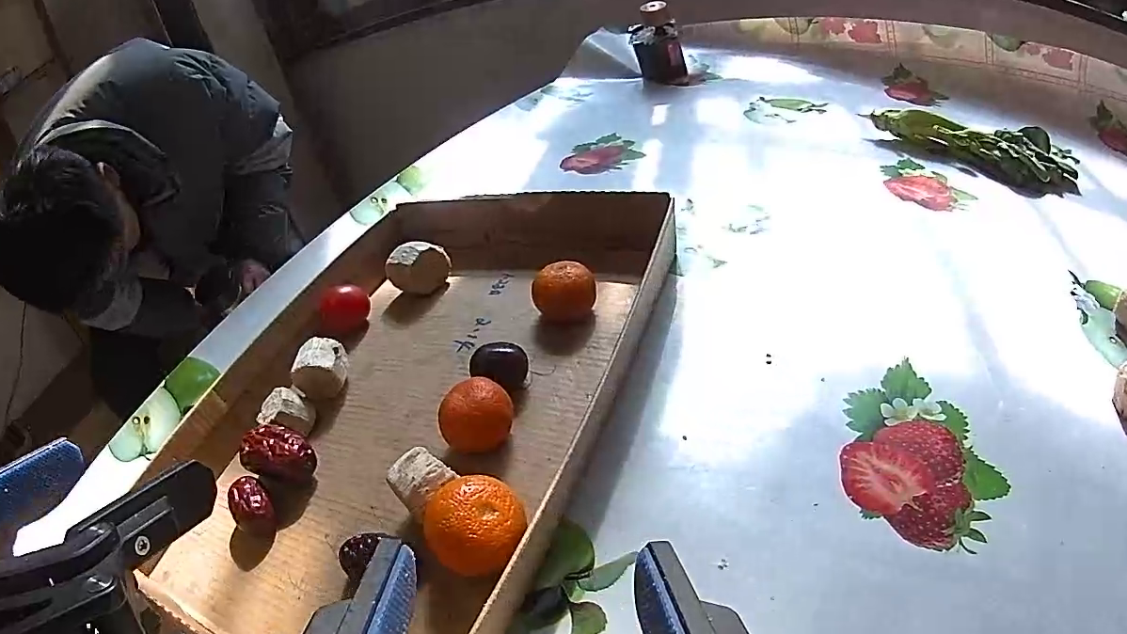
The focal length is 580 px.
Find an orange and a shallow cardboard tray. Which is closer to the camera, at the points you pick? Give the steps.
Orange: at (474, 515), depth: about 18.7 cm
Shallow cardboard tray: at (245, 596), depth: about 22.2 cm
Compare the depths: 18.7 < 22.2
Closer: orange
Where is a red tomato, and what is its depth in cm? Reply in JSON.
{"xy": [343, 308], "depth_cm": 33.3}
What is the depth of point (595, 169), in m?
0.435
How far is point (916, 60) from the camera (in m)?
0.444
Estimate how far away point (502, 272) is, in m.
0.348
